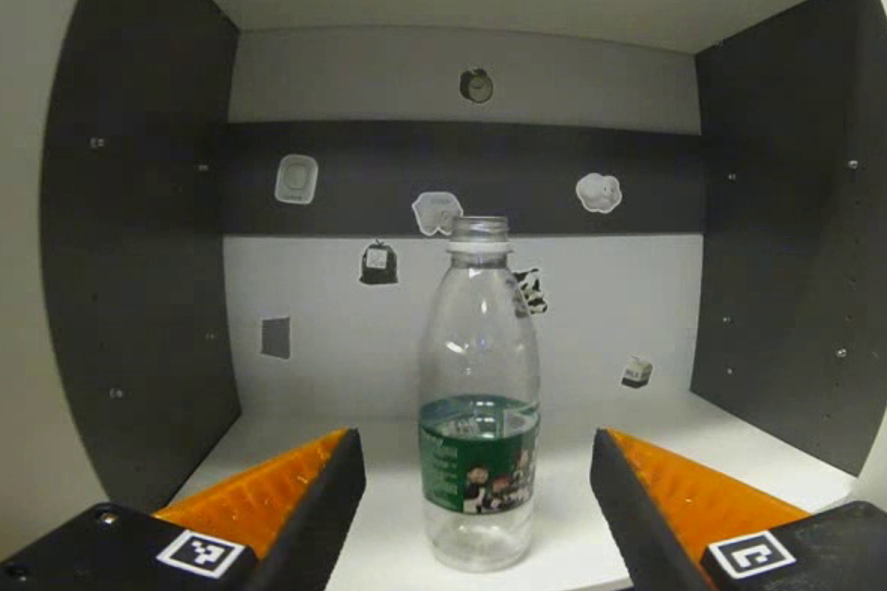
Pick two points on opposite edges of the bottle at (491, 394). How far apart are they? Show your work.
Real span ~ 5.6 cm
Edge pixels: (418, 394), (537, 394)
Span in the image = 537 - 418 = 119 px
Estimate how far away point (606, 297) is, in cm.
46.4
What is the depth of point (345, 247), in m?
0.419
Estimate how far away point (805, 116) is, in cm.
31.9
